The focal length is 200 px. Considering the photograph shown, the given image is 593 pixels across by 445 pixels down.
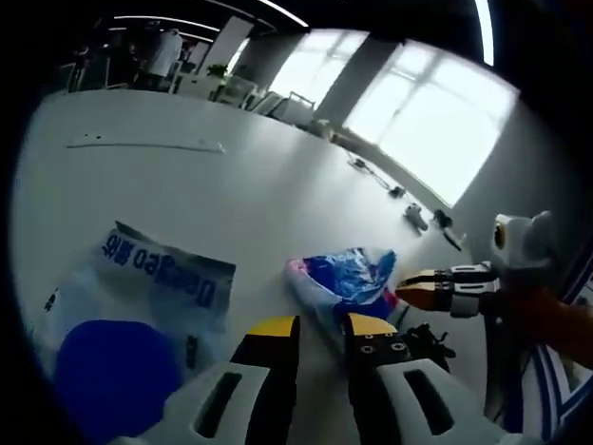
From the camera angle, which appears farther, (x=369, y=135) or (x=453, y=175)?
(x=369, y=135)

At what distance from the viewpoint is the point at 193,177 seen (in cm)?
22.1

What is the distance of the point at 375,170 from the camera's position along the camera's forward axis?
127.1 cm

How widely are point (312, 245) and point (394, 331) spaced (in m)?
0.15

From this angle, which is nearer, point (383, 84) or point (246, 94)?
point (383, 84)

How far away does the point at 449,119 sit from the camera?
4.996 feet

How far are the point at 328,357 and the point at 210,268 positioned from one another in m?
0.10

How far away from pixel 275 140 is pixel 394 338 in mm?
572

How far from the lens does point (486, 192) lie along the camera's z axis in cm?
132.2

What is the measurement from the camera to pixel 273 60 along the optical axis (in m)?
3.44

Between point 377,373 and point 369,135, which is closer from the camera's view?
point 377,373

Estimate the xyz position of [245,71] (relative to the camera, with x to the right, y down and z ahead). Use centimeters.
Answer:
(-144.3, -397.1, 412.2)

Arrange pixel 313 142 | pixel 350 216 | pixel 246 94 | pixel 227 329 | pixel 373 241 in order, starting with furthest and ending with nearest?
pixel 246 94, pixel 313 142, pixel 350 216, pixel 373 241, pixel 227 329

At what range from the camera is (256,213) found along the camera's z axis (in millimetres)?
227

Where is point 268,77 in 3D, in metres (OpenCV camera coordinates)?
(-0.684, -3.140, 3.532)

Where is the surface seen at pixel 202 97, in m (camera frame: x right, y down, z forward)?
(-1.356, -1.752, 2.219)

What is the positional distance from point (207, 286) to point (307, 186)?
0.29 meters

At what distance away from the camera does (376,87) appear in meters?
2.09

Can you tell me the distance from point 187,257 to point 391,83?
9.475 feet

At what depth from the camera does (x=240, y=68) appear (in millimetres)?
4133

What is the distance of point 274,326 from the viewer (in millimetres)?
96

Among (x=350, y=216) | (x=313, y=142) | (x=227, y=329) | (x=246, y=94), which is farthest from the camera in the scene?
(x=246, y=94)

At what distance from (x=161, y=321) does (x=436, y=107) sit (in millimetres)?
2618
